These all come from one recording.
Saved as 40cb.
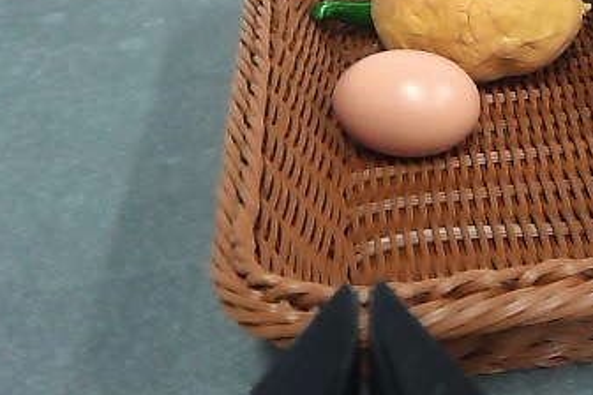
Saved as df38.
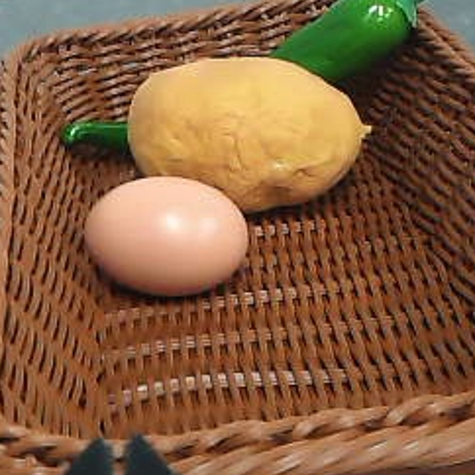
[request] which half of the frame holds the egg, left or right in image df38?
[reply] left
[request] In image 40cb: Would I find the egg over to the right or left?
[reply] right
